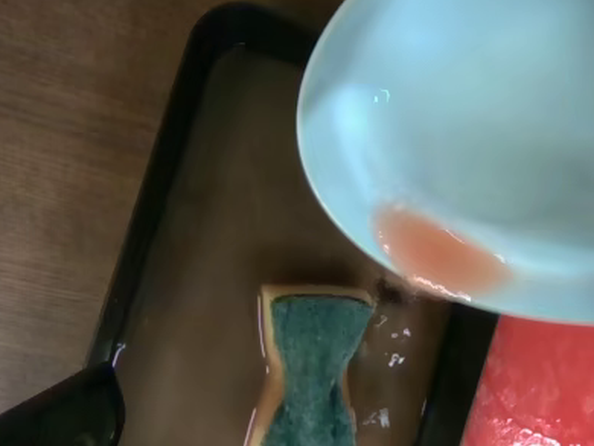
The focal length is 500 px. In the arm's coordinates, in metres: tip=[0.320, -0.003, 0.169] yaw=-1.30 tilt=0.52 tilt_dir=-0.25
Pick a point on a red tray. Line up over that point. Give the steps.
Red tray: at (567, 410)
Going straight down, the gripper lands at: (277, 271)
Gap right in the image ~ 0.187 m
Gap up in the image ~ -0.097 m
Image right, in the arm's axes = (cos(yaw), sin(yaw)) = (cos(-1.30), sin(-1.30)) = (0.267, -0.964)
Image up, in the arm's axes = (-sin(yaw), cos(yaw)) = (0.964, 0.267)
Move = gap right * image right + gap up * image up = 0.187 * (0.267, -0.964) + (-0.097) * (0.964, 0.267) = (-0.044, -0.206) m
Goal = tip + move = (0.320, -0.003) + (-0.044, -0.206) = (0.276, -0.209) m
Distance to move = sqrt((-0.044)**2 + (-0.206)**2) = 0.211 m
Lined up before the move (within 0.02 m)? 0.211 >= 0.02, so no
